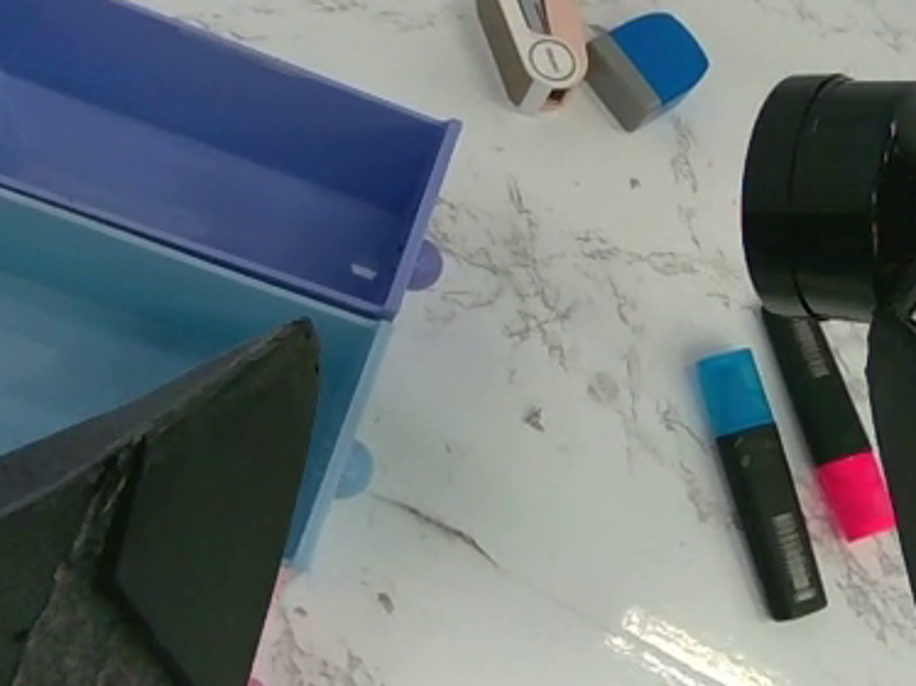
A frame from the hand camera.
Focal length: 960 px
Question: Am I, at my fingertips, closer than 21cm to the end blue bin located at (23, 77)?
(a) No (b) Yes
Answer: a

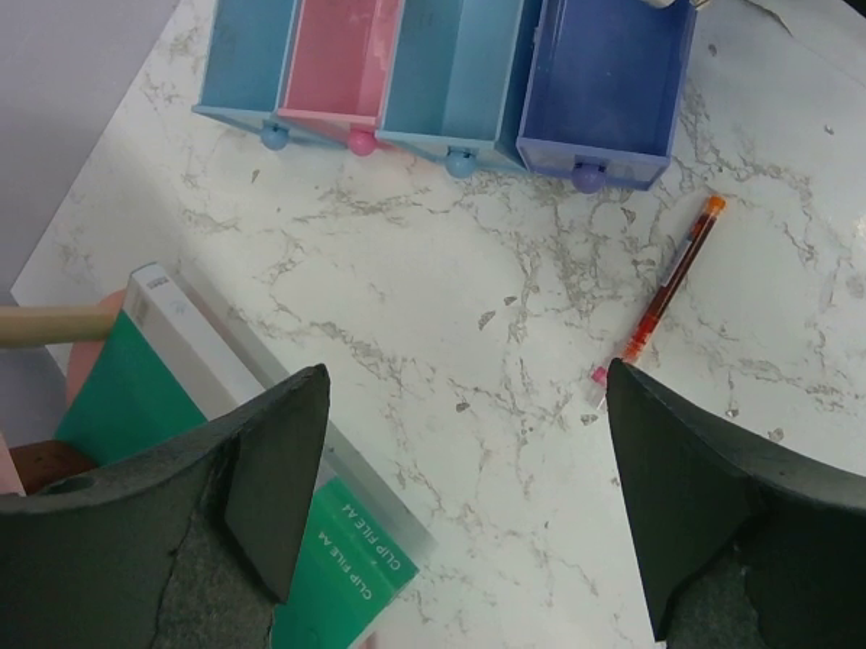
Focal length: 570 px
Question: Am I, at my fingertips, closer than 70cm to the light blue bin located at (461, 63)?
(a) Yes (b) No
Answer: a

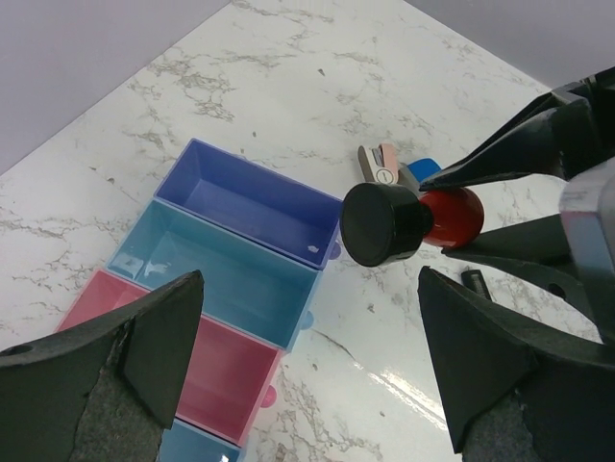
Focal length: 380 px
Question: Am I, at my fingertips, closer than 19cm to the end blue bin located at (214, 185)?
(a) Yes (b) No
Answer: b

